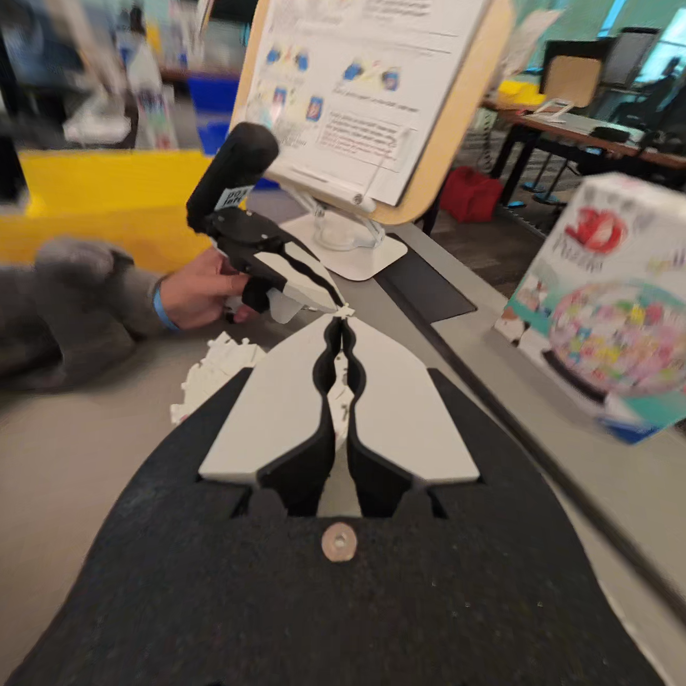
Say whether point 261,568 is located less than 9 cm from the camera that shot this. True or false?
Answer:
true
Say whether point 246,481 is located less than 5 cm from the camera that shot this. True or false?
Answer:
false
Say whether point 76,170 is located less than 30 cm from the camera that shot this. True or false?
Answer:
false
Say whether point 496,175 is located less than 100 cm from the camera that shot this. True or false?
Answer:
false
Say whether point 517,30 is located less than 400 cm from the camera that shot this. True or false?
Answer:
true
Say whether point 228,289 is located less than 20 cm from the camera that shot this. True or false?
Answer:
false
